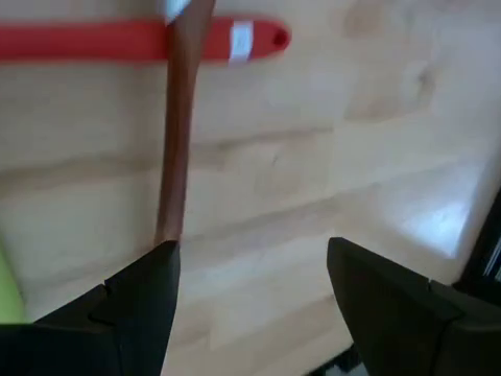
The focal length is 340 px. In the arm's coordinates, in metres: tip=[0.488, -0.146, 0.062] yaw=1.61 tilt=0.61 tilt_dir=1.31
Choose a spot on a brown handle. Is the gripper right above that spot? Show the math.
Brown handle: pixel (188, 29)
Spot straight below the gripper: (177, 186)
Offset right in the image: about 0.008 m
Offset up in the image: about 0.062 m
Image right, in the arm's axes = (cos(yaw), sin(yaw)) = (cos(1.61), sin(1.61)) = (-0.039, 0.999)
Image up, in the arm's axes = (-sin(yaw), cos(yaw)) = (-0.999, -0.039)
Move = offset right * image right + offset up * image up = 0.008 * (-0.039, 0.999) + 0.062 * (-0.999, -0.039) = (-0.062, 0.006) m
Target = tip + move = (0.488, -0.146) + (-0.062, 0.006) = (0.426, -0.140) m
Length of the move = sqrt((-0.062)^2 + 0.006^2) = 0.062 m
Lined up (within 0.02 m)? 0.062 >= 0.02, so no
